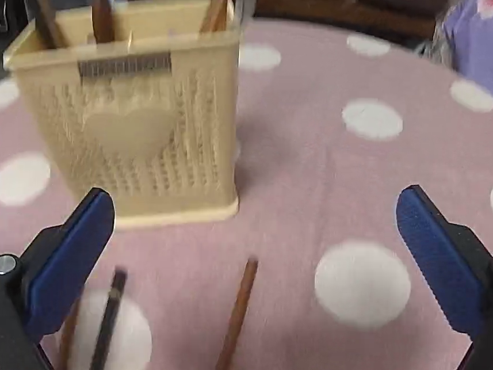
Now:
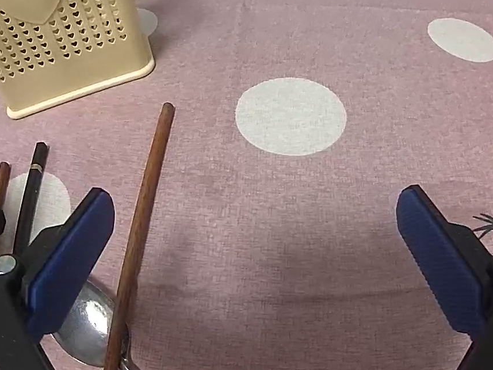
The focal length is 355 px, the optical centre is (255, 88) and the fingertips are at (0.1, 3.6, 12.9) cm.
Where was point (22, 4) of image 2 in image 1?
[121, 145]
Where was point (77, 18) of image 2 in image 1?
[175, 159]
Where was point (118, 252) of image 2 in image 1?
out of view
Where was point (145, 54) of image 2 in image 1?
[232, 194]
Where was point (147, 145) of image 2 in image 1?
[230, 296]
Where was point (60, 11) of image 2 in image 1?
[159, 155]
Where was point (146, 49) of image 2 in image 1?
[232, 188]
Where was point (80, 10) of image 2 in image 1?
[181, 156]
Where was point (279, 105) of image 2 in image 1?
[355, 274]
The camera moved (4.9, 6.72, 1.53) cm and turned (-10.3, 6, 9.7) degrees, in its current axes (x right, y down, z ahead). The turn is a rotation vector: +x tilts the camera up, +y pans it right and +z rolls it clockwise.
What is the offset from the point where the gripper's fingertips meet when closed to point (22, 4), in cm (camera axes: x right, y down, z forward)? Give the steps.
Same point in image 1: (121, 145)
Lens distortion: too large to triangulate
Depth by eye ~ 18.8 cm
Right of the camera ~ -15.1 cm
Down from the camera ~ -5.5 cm
From the fingertips = (right, down, depth) - fingertips = (-15.1, -5.5, 18.8) - (0.1, 3.6, 12.9) = (-15.2, -9.1, 5.9) cm
Would closing now pinch that exact spot? no
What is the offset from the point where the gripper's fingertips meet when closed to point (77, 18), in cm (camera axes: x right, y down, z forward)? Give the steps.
Same point in image 1: (175, 159)
Lens distortion: too large to triangulate
Depth by eye ~ 21.4 cm
Right of the camera ~ -11.9 cm
Down from the camera ~ -4.8 cm
From the fingertips = (right, down, depth) - fingertips = (-11.9, -4.8, 21.4) - (0.1, 3.6, 12.9) = (-12.0, -8.4, 8.5) cm
Would closing now pinch that exact spot? no
